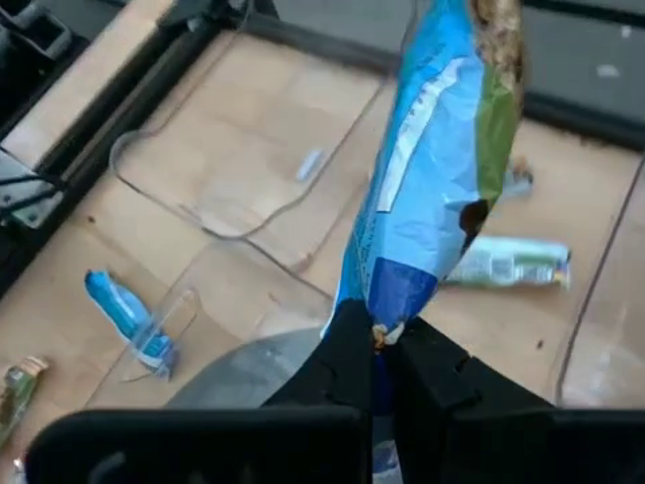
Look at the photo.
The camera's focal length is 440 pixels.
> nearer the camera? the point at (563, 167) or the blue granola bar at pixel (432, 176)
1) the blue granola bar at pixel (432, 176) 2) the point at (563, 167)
1
